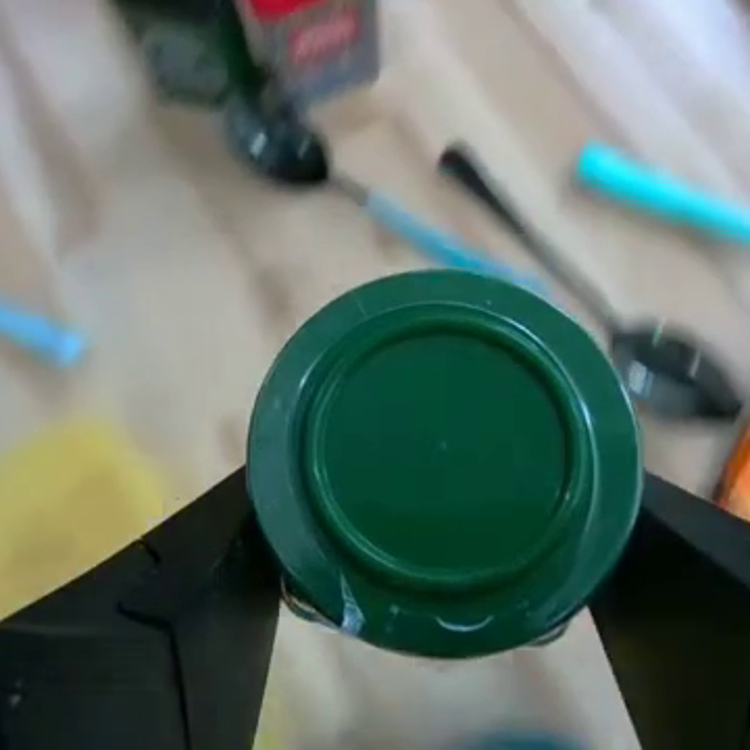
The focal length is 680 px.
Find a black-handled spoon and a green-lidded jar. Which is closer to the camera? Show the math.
Black-handled spoon: at (678, 382), depth ≈ 31.4 cm
Green-lidded jar: at (446, 457), depth ≈ 7.4 cm
Depths: 7.4 < 31.4
Answer: green-lidded jar
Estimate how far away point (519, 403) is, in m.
0.076
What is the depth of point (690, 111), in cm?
38.0
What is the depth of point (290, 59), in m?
0.353
